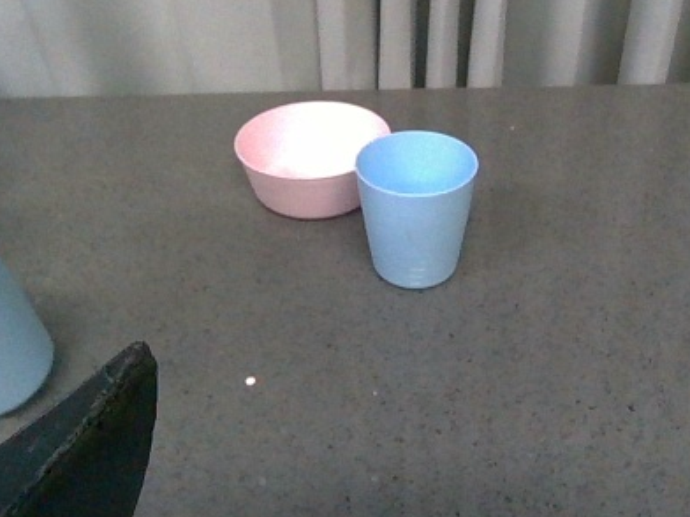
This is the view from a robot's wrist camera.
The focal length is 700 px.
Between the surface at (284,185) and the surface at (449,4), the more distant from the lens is the surface at (449,4).
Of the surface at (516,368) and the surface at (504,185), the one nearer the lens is the surface at (516,368).
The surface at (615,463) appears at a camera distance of 13.7 in.
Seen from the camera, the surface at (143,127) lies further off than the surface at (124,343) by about 8.6 in.
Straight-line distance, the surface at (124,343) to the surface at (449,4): 16.6 in.
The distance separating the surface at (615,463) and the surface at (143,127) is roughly 19.4 in.
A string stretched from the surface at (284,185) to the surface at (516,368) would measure 8.2 in.
